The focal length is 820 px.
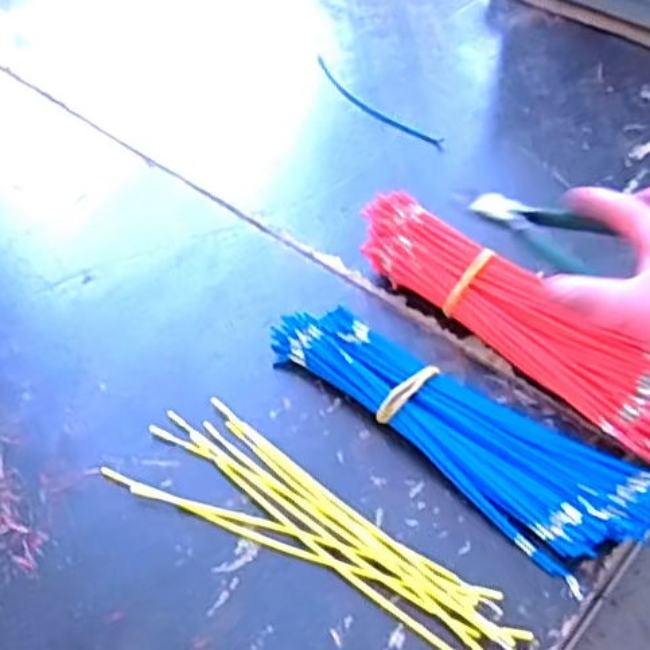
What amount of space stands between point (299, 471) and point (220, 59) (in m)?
0.46

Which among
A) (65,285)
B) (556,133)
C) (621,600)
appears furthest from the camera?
(621,600)

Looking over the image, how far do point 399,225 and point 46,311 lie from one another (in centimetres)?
25.3

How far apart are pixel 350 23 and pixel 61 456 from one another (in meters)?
0.54

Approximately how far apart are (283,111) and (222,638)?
47.5 centimetres

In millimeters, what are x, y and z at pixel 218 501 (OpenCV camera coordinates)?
(-61, 102, 472)

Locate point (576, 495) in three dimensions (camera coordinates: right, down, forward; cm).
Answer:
(14.1, 9.6, 45.1)

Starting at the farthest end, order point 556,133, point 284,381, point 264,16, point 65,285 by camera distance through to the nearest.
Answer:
1. point 264,16
2. point 556,133
3. point 65,285
4. point 284,381

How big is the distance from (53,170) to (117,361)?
0.22 m

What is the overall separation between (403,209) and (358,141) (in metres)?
0.15

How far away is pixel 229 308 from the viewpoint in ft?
1.89

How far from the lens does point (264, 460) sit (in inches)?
19.30

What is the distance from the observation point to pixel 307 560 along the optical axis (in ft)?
1.45

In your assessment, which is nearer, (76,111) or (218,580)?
(218,580)

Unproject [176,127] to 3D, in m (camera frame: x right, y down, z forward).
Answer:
(-0.126, -0.168, 0.717)

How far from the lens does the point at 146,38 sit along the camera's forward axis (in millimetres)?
815

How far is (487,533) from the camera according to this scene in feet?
1.49

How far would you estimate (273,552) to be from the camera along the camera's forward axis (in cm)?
44.8

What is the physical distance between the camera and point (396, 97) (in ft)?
2.50

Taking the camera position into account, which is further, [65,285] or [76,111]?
[76,111]

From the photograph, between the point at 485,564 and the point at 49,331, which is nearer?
the point at 485,564

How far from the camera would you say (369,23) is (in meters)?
0.84

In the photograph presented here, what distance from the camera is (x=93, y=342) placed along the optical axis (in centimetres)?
56.1
